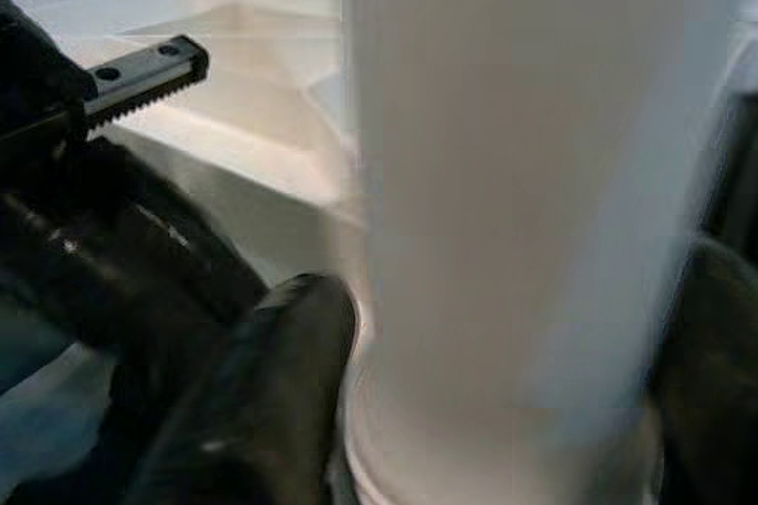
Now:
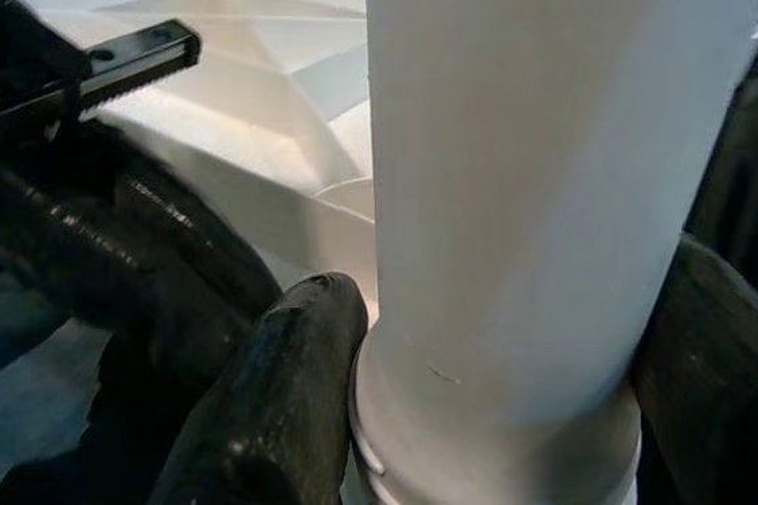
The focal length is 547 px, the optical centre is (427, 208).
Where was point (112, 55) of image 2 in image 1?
[117, 74]
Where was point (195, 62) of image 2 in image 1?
[203, 78]
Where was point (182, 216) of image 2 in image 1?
[183, 240]
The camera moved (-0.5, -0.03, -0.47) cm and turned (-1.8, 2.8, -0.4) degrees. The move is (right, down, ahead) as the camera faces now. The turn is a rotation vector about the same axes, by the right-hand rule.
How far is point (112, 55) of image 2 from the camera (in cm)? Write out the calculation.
Match in image 1: (117, 74)
Lens distortion: small
With the camera's turn undone = (117, 74) rotated by (1.8, -2.8, 0.4) degrees = (79, 49)
Parallax in x = 79 - 112 = -33 px
Pixels from centre = 79 - 427 = -348 px
Depth = (focal length * move right - pixels from centre * move ahead) / parallax = (547 * (-0.5) - (-348) * (-0.47)) / (-33) = (-273.5 - 163.56) / (-33) = -437.06 / (-33) = 13.2 cm
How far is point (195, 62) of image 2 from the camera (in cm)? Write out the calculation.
Match in image 1: (203, 78)
Lens distortion: small
With the camera's turn undone = (203, 78) rotated by (1.8, -2.8, 0.4) degrees = (170, 55)
Parallax in x = 170 - 195 = -25 px
Pixels from centre = 170 - 427 = -257 px
Depth = (focal length * move right - pixels from centre * move ahead) / parallax = (547 * (-0.5) - (-257) * (-0.47)) / (-25) = (-273.5 - 120.79) / (-25) = -394.29 / (-25) = 15.8 cm
